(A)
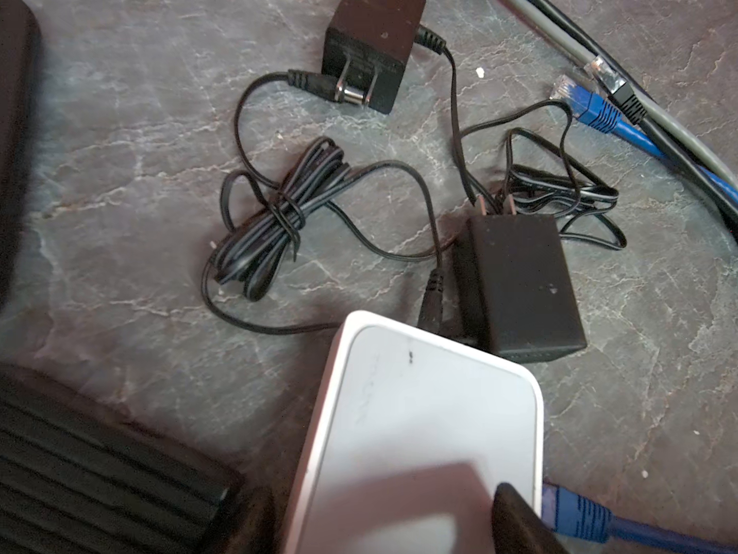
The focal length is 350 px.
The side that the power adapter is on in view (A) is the right.
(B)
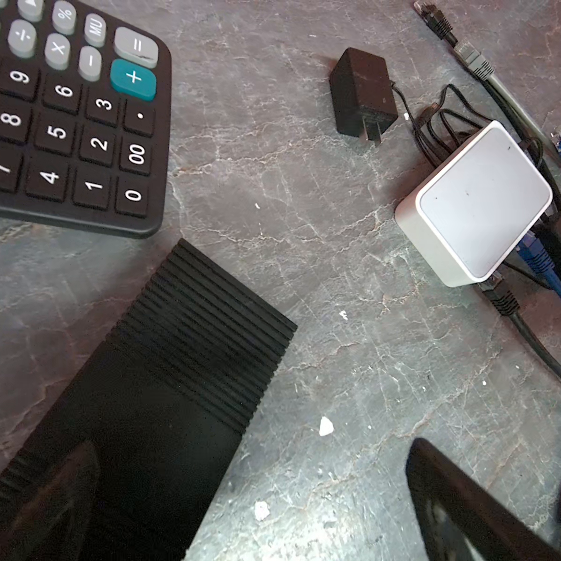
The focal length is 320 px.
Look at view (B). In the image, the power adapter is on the right.
